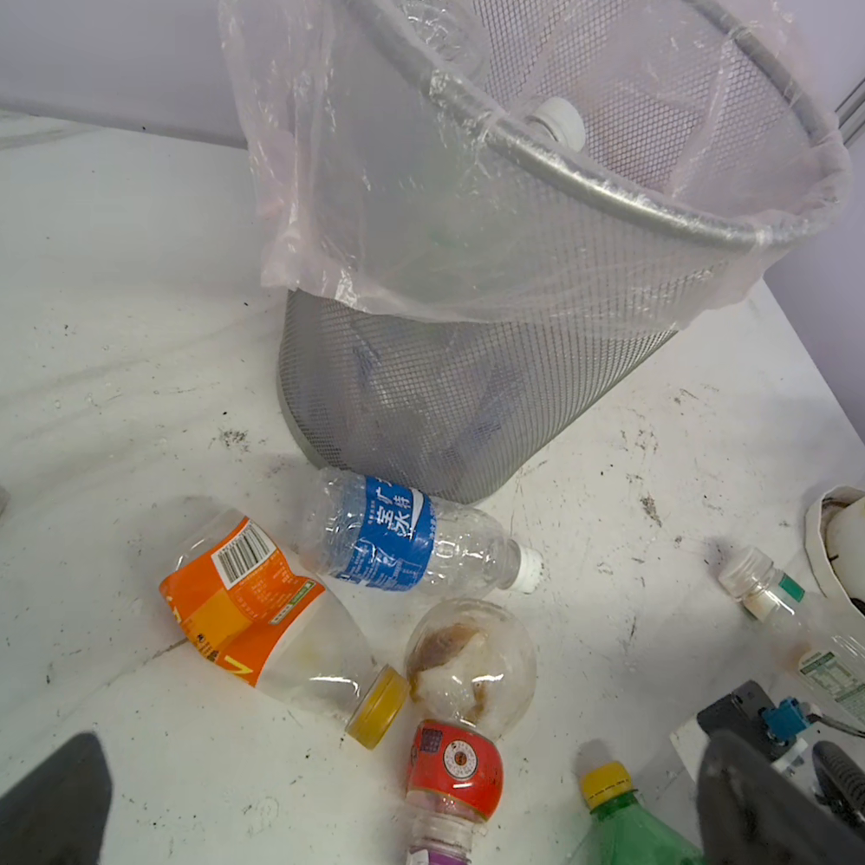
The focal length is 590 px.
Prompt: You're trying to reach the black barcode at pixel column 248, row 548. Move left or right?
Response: For the black barcode at pixel column 248, row 548, it's left.

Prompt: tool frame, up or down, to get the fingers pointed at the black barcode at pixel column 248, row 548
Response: It's down.

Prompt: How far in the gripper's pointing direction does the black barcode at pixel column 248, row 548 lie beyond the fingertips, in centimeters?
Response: 21.8cm or so.

